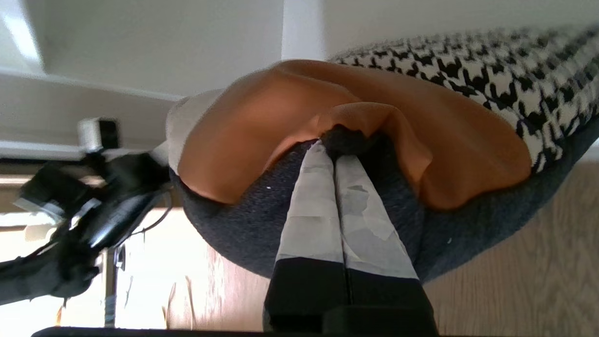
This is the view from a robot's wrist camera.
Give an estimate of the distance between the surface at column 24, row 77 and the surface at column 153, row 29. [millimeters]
Estimated: 220 millimeters.
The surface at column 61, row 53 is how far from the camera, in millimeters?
I'd estimate 507 millimeters.
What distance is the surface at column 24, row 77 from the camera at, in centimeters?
Approximately 48.0 centimeters.
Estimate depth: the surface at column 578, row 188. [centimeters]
33.2 centimeters.
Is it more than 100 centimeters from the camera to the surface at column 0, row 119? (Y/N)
N
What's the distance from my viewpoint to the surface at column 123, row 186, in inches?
Close to 15.1 inches.
